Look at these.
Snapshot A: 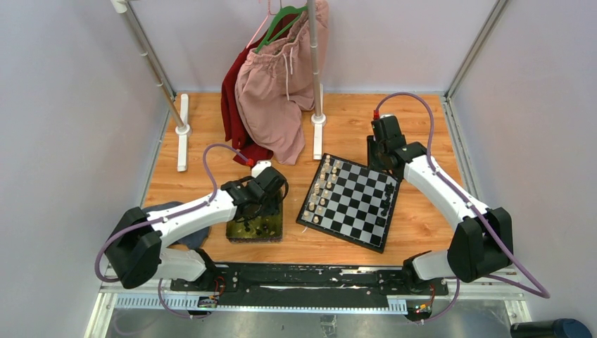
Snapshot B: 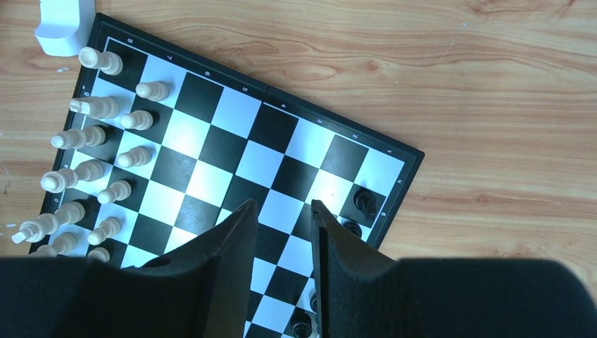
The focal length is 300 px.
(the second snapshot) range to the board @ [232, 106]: 24.3 cm
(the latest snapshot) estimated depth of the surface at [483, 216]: 28.2 cm
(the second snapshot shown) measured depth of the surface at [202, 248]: 8.6 cm
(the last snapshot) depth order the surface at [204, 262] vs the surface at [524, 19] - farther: the surface at [524, 19]
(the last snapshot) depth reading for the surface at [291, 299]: 27.6 cm
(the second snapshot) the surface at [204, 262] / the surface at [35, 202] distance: 29.2 cm
